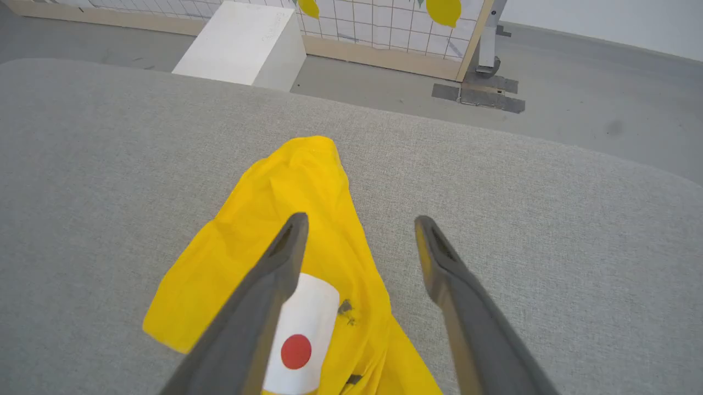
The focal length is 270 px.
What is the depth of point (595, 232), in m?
0.24
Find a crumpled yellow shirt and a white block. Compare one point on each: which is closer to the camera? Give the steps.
Crumpled yellow shirt: pixel (274, 192), depth ~ 22.2 cm
White block: pixel (241, 44), depth ~ 66.7 cm
Depths: 22.2 < 66.7
Closer: crumpled yellow shirt
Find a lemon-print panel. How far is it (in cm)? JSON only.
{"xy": [384, 21], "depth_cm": 66.4}
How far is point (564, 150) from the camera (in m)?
0.28
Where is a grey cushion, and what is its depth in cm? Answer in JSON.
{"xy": [110, 165], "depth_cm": 28.1}
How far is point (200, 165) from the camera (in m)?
0.28
